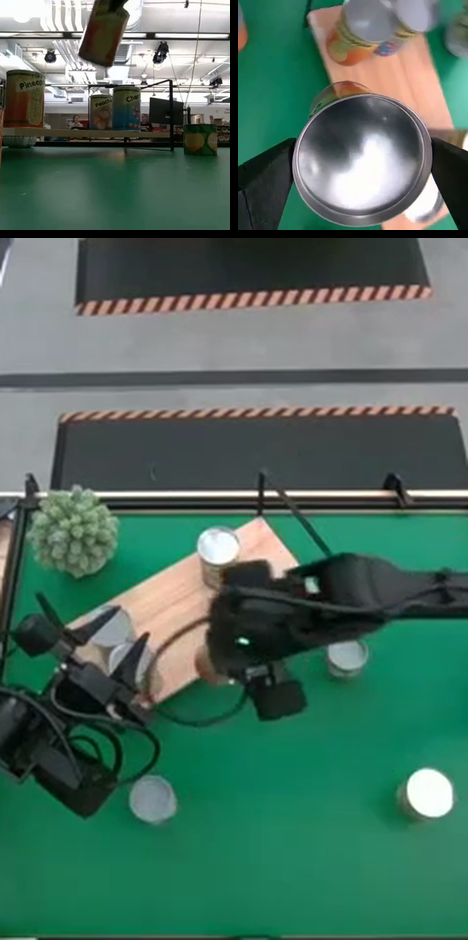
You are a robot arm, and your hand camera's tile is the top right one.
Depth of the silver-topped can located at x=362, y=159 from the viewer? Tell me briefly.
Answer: Around 104 millimetres.
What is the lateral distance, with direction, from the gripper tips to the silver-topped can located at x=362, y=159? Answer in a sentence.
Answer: It comes to 3 millimetres left.
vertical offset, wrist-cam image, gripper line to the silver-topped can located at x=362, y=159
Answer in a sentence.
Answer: Offset is 2 millimetres down.
